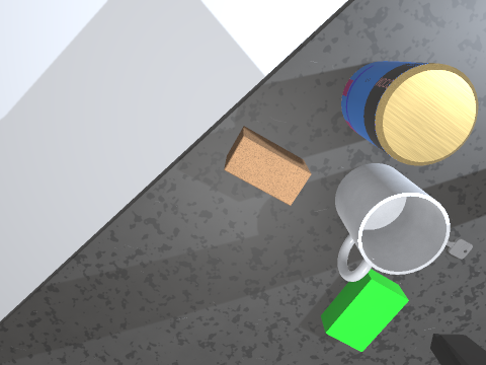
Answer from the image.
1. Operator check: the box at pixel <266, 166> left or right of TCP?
Right.
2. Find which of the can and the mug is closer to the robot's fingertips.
The can is nearest.
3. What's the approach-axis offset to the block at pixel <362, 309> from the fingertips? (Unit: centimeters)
27 centimetres.
